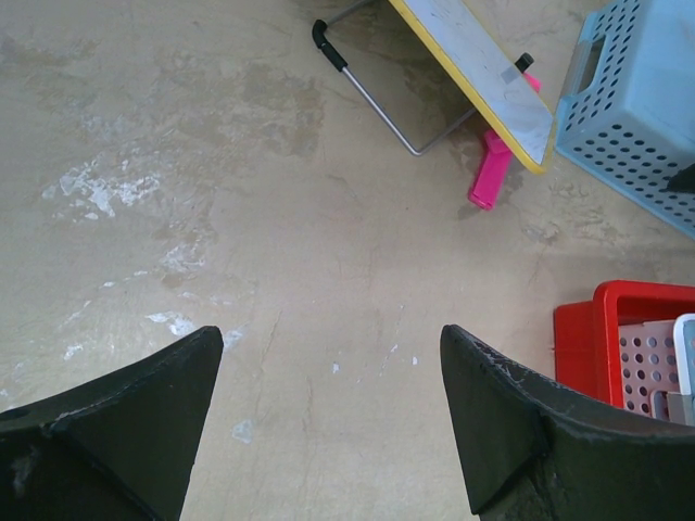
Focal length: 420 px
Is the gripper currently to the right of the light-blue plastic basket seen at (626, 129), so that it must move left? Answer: No.
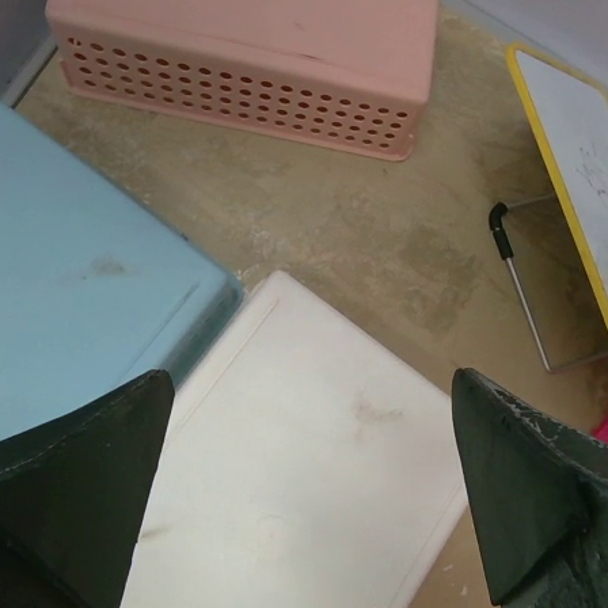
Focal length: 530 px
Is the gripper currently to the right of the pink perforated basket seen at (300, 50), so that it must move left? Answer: Yes.
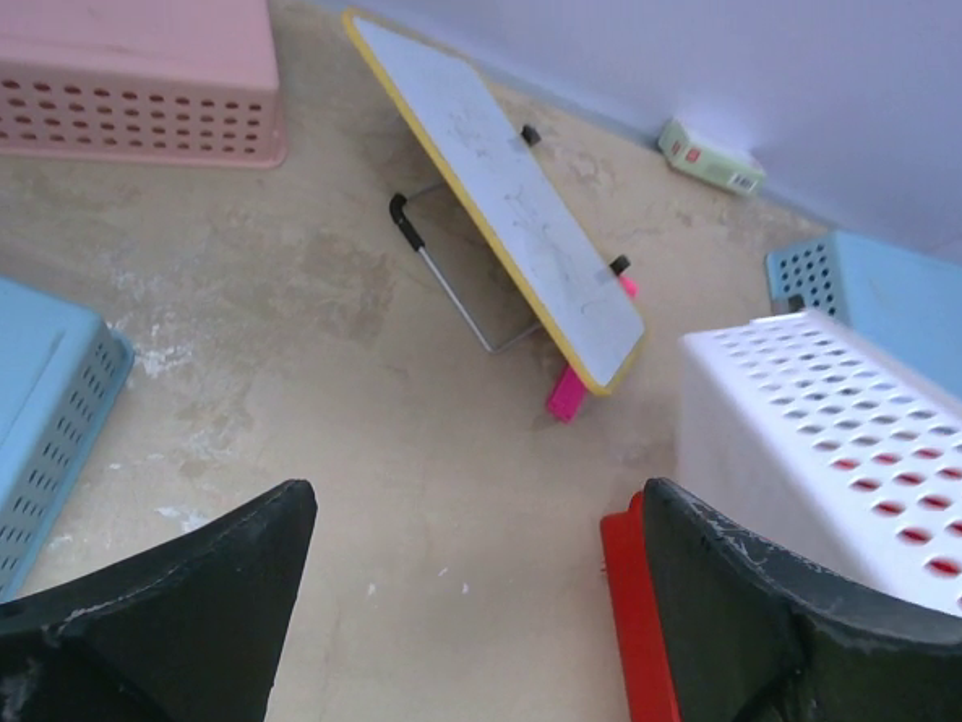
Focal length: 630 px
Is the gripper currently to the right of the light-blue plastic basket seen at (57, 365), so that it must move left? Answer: Yes.
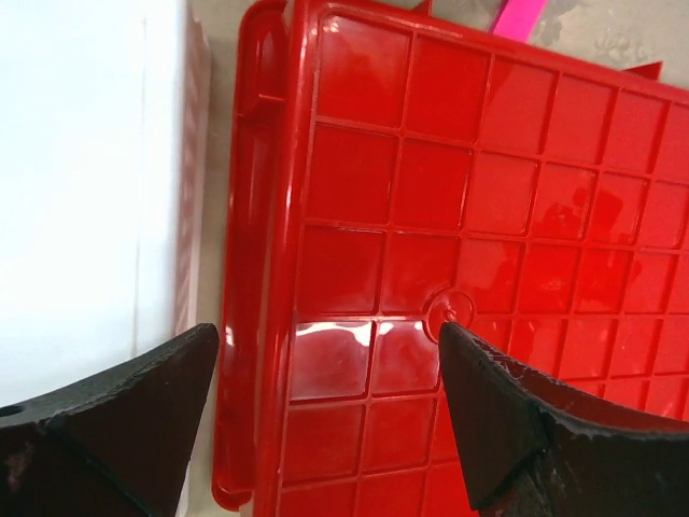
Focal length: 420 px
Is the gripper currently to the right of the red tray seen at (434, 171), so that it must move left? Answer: No.
